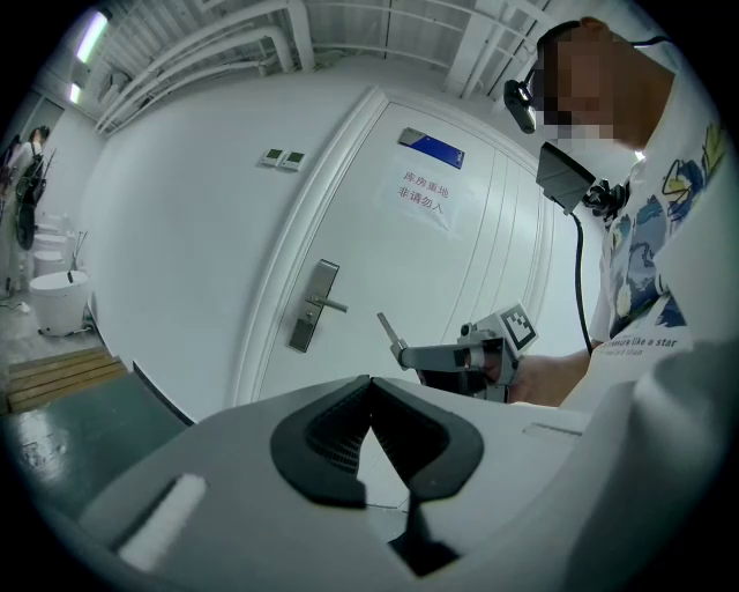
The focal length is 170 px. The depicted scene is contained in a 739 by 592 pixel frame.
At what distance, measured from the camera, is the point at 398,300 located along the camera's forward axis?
0.598 meters

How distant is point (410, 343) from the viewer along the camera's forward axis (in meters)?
0.599

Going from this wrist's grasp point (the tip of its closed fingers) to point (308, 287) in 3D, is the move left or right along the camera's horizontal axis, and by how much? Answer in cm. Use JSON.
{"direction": "left", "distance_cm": 22.1}

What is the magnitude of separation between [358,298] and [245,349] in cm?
47.3

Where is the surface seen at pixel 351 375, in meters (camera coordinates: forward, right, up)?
(0.596, -0.067, -0.295)

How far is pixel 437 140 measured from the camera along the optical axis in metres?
0.599

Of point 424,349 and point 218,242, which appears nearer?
point 424,349

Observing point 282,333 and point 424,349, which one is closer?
point 424,349

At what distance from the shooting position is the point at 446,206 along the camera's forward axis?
0.599 metres

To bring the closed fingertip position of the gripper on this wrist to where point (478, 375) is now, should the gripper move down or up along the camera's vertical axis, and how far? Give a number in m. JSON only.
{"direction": "down", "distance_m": 0.055}

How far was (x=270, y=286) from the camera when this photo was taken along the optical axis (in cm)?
56.5

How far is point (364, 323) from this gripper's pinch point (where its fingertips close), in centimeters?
49.0

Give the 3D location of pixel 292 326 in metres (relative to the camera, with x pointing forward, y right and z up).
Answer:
(0.589, -0.277, -0.117)

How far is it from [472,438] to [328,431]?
0.058m

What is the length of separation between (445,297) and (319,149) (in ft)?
2.537

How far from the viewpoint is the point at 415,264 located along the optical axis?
1.962 feet

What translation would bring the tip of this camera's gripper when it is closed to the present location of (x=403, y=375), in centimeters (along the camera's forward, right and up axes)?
(48.9, 11.4, -24.5)

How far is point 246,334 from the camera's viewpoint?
562 millimetres

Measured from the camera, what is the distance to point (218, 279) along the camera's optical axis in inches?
22.50

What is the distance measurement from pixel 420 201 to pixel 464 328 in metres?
0.531

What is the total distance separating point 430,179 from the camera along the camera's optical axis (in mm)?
598

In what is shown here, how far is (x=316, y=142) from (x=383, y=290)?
682 mm

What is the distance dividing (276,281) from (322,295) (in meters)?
0.174

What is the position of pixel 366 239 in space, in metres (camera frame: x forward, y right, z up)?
(0.594, -0.012, 0.189)
